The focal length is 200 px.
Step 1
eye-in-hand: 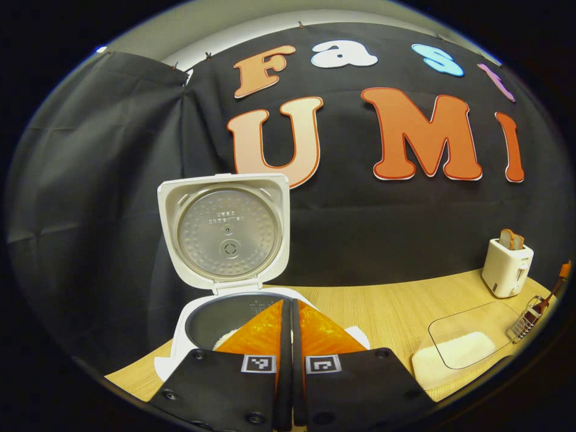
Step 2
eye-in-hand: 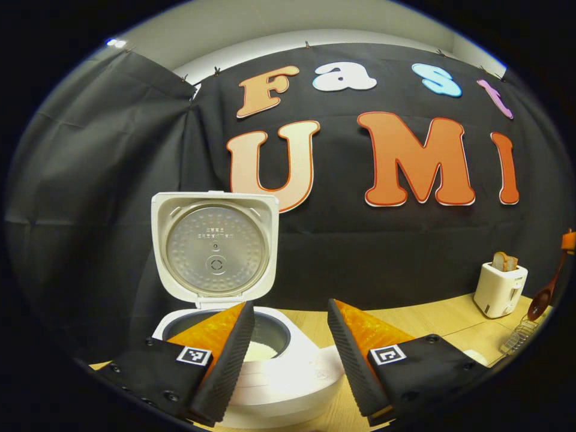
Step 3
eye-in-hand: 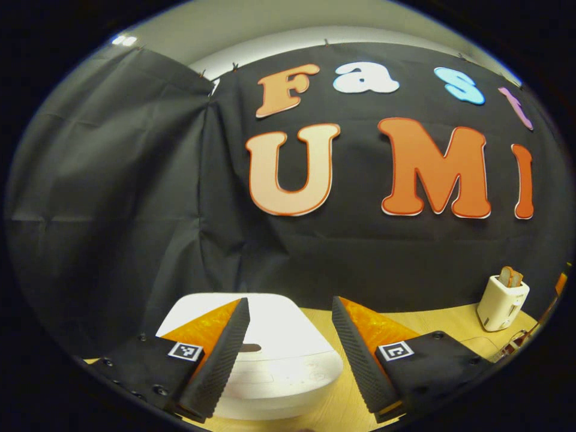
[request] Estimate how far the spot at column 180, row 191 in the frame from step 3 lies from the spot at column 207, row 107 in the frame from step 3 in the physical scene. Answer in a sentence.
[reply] The real-world distance between the spot at column 207, row 107 in the frame from step 3 and the spot at column 180, row 191 in the frame from step 3 is approximately 36.0cm.
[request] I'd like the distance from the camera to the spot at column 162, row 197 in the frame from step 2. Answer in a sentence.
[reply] The z-distance from the camera to the spot at column 162, row 197 in the frame from step 2 is 27.6cm.
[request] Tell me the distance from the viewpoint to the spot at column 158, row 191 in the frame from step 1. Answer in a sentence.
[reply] From the look of it, the spot at column 158, row 191 in the frame from step 1 is 26.2cm from the camera.
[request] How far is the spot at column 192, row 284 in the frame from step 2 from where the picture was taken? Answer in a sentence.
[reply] The spot at column 192, row 284 in the frame from step 2 is at a depth of 32.1cm.
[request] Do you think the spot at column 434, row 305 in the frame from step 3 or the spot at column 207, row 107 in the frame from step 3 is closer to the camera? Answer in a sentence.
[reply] Comparing how far the spot at column 434, row 305 in the frame from step 3 and the spot at column 207, row 107 in the frame from step 3 are from the camera, the nearer is the spot at column 434, row 305 in the frame from step 3.
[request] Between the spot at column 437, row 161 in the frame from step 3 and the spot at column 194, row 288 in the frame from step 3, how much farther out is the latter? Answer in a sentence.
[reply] The offset in depth of the spot at column 194, row 288 in the frame from step 3 relative to the spot at column 437, row 161 in the frame from step 3 is 21.3cm.
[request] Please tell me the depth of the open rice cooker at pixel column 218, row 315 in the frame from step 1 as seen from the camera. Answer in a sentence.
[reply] The distance from the camera to the open rice cooker at pixel column 218, row 315 in the frame from step 1 is 30.1cm.
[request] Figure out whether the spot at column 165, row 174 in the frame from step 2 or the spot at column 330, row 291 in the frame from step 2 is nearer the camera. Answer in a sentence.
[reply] Between the spot at column 330, row 291 in the frame from step 2 and the spot at column 165, row 174 in the frame from step 2, the one more in the foreground is the spot at column 330, row 291 in the frame from step 2.
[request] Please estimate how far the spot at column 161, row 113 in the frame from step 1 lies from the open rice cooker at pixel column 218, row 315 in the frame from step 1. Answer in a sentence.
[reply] Measured in 3D, the distance from the spot at column 161, row 113 in the frame from step 1 to the open rice cooker at pixel column 218, row 315 in the frame from step 1 is 87.8cm.
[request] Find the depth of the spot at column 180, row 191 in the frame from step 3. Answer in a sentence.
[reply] The camera sees the spot at column 180, row 191 in the frame from step 3 at a depth of 49.5cm.
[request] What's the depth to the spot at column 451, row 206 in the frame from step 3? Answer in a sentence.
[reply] The image puts the spot at column 451, row 206 in the frame from step 3 at a depth of 25.2cm.
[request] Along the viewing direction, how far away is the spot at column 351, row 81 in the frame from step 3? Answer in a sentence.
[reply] The depth of the spot at column 351, row 81 in the frame from step 3 is 31.4cm.
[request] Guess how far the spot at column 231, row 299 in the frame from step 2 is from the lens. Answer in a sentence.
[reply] From the lens, the spot at column 231, row 299 in the frame from step 2 is about 34.8cm away.
